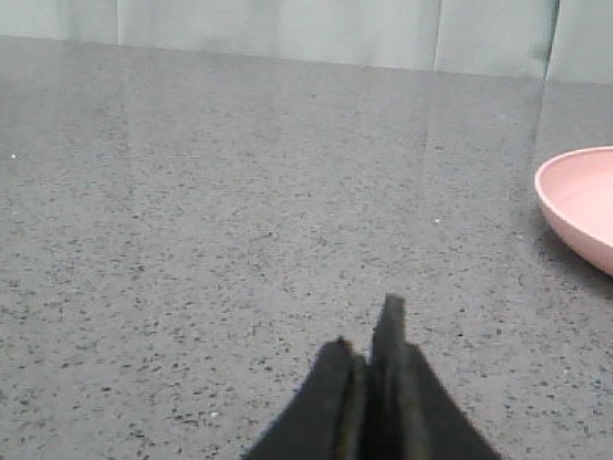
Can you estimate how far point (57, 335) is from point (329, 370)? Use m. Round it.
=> 0.20 m
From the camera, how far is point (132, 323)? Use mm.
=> 300 mm
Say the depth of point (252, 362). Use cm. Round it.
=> 28 cm
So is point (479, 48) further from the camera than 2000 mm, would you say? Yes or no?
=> No
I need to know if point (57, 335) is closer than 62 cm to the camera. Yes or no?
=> Yes
